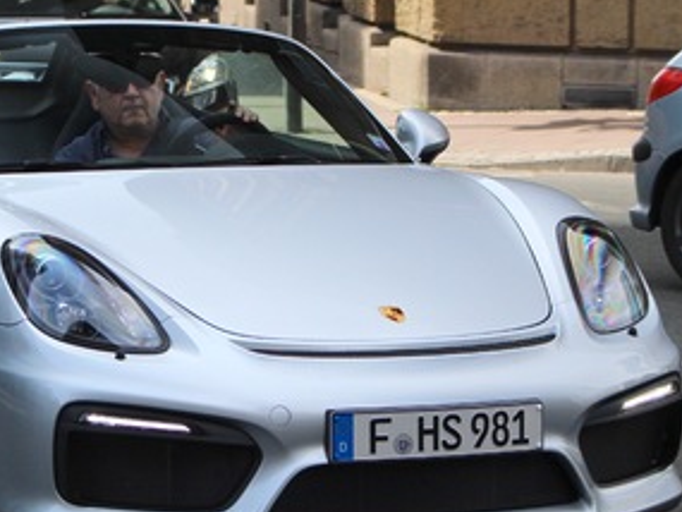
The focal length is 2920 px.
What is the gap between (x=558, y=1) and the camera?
22946 mm

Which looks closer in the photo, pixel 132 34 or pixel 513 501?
pixel 513 501

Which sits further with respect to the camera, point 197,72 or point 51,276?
point 197,72

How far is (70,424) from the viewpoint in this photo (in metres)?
5.97

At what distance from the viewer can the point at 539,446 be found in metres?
6.11

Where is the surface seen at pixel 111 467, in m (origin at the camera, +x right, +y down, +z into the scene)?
(-0.47, 0.44, 6.02)

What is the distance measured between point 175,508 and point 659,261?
24.6 ft

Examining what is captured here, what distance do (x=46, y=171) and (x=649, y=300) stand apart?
1.48 metres

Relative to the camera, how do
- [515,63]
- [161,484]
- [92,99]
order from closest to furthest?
[161,484] → [92,99] → [515,63]

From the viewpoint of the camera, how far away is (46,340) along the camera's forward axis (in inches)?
239

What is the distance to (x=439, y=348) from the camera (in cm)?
612

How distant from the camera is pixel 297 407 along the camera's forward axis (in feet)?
19.4

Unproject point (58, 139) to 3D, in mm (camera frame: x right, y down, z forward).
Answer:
(-697, -286, 7186)

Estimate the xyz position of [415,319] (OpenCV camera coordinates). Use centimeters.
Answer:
(16, 13, 619)

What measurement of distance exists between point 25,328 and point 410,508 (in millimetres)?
886

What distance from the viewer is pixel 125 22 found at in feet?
25.0

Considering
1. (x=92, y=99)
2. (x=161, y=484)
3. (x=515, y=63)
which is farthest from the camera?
(x=515, y=63)

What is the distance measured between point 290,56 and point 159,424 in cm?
211

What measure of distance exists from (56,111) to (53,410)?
144 cm

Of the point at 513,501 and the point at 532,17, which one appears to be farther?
the point at 532,17

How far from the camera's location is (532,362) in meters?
6.18

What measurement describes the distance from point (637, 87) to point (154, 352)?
16795mm

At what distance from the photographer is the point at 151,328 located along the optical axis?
6079 mm
